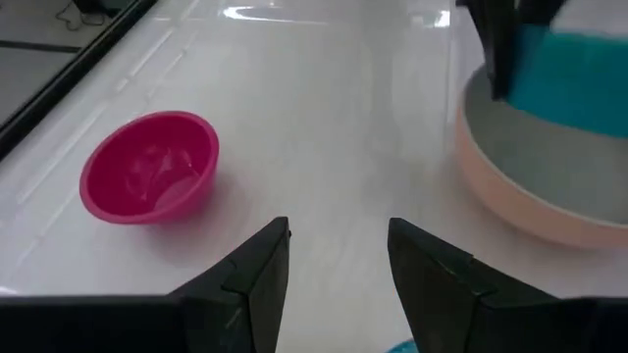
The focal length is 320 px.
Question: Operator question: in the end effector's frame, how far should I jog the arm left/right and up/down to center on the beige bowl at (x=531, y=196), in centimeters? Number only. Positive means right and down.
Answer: (12.3, 2.1)

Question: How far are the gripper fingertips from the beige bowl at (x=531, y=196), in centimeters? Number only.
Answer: 15.0

